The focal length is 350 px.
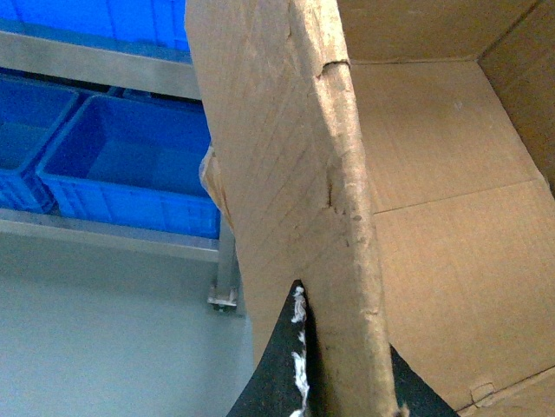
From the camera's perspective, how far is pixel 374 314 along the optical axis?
61 millimetres

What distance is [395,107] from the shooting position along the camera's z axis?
12.89 inches

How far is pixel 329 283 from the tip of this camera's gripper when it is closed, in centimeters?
2.7

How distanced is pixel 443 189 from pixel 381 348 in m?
0.279

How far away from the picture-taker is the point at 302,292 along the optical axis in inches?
3.25

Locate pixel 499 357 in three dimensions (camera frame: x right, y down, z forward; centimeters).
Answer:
(16.5, 11.0, 26.7)

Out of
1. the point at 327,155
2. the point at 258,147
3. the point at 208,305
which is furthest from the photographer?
the point at 208,305

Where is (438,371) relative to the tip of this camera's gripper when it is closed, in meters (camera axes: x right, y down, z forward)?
(0.102, 0.090, 0.150)

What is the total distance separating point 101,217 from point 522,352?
884 millimetres

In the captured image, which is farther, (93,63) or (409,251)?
(93,63)

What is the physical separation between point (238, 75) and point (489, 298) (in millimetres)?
269

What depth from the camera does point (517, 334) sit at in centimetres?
27.8

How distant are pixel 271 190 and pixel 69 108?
0.991m

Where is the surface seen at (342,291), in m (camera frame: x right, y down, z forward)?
(0.011, 0.015, 0.068)

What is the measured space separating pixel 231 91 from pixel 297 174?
70mm

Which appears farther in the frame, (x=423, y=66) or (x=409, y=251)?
(x=423, y=66)

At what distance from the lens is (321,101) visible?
0.220 ft

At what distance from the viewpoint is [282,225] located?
0.102 m

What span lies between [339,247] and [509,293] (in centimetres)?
28.8

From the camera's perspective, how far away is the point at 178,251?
0.890 metres

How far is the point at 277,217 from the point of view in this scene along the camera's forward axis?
106 mm

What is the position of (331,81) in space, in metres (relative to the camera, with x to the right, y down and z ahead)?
(0.009, -0.026, 0.067)

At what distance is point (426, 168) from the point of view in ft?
1.023

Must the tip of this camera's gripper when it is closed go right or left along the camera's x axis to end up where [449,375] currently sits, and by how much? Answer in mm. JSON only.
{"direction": "right", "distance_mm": 110}

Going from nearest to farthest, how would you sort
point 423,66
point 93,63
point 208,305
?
point 423,66 < point 93,63 < point 208,305

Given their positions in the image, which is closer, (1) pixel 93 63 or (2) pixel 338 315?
(2) pixel 338 315

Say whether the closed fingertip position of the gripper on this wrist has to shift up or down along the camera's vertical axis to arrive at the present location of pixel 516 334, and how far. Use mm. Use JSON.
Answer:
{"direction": "down", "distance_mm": 73}
